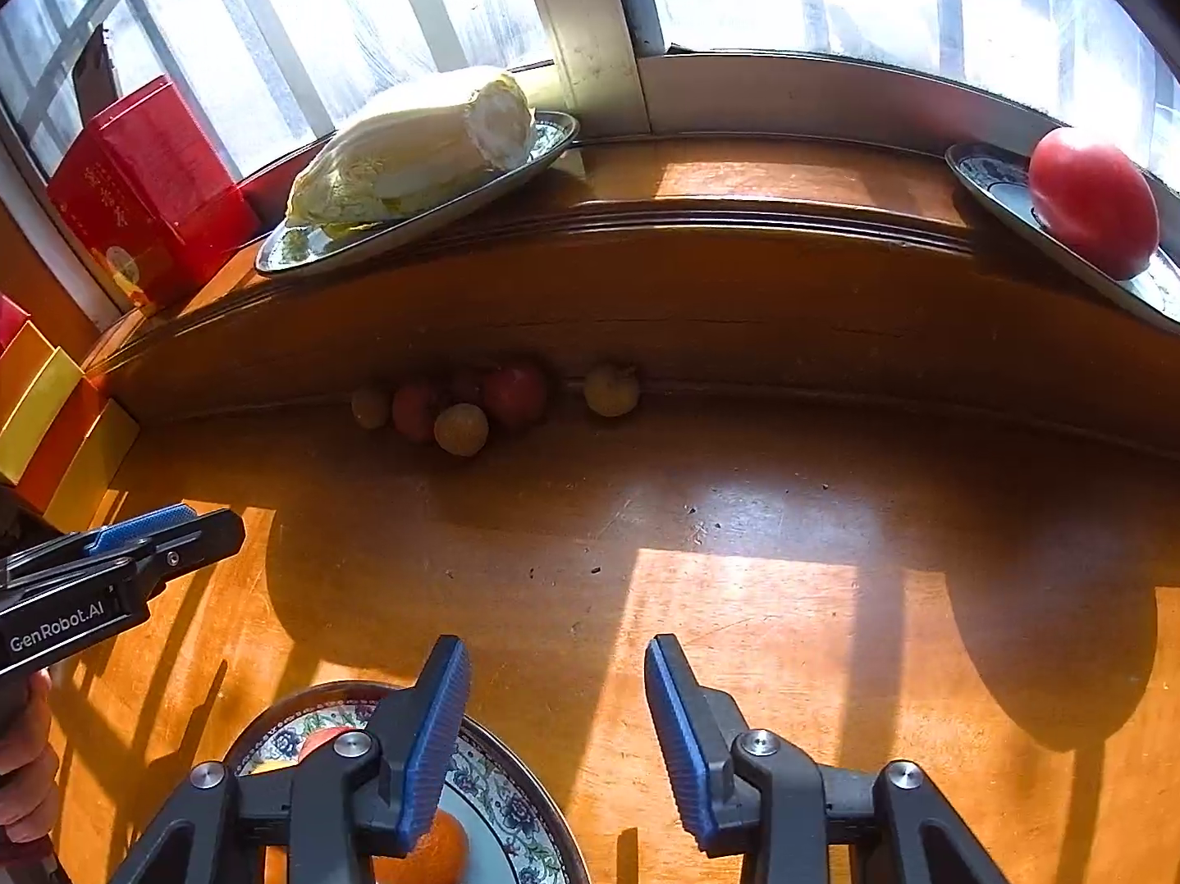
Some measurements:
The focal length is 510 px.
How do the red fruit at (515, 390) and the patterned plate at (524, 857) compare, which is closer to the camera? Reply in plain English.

Pretty sure it's the patterned plate.

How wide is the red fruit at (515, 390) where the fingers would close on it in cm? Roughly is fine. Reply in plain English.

Approximately 3 cm.

